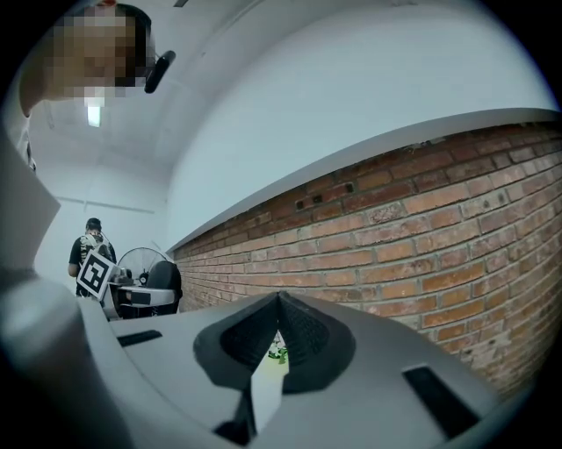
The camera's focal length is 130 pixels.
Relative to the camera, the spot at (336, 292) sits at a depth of 40 centimeters.
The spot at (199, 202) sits 82 centimeters from the camera.
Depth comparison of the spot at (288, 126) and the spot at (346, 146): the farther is the spot at (288, 126).
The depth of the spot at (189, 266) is 127 centimeters.
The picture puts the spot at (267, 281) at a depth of 58 centimeters.
